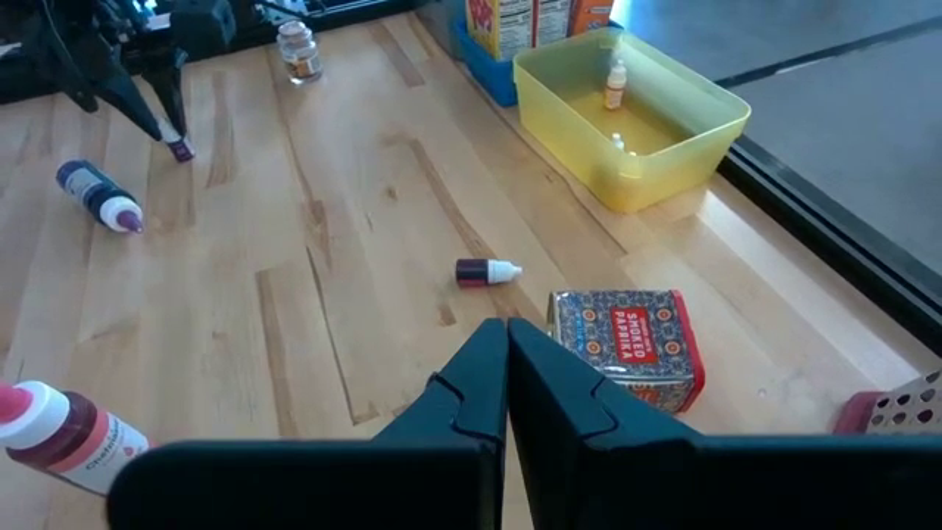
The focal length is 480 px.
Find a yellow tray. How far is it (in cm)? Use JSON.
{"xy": [679, 119], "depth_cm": 45.0}
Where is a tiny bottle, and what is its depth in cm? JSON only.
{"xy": [64, 436], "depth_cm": 22.4}
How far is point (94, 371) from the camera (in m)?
0.33
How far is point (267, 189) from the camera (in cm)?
45.0
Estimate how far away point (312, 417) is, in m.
0.30
